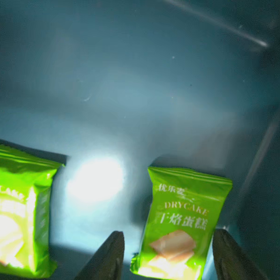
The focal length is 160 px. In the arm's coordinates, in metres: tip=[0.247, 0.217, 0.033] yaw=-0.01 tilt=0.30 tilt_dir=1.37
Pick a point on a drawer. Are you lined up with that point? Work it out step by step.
Drawer: pixel (141, 84)
Where the gripper would land: (159, 226)
Offset right in the image ≈ -0.011 m
Offset up in the image ≈ 0.083 m
Image right, in the arm's axes = (cos(yaw), sin(yaw)) = (cos(-0.01), sin(-0.01)) = (1.000, -0.010)
Image up, in the arm's axes = (-sin(yaw), cos(yaw)) = (0.010, 1.000)
Move = offset right × image right + offset up × image up = -0.011 × (1.000, -0.010) + 0.083 × (0.010, 1.000) = (-0.010, 0.083) m
Goal = tip + move = (0.247, 0.217) + (-0.010, 0.083) = (0.237, 0.300) m
Distance to move = √((-0.010)² + 0.083²) = 0.084 m
Lined up (within 0.02 m)? 0.084 ≥ 0.02, so no
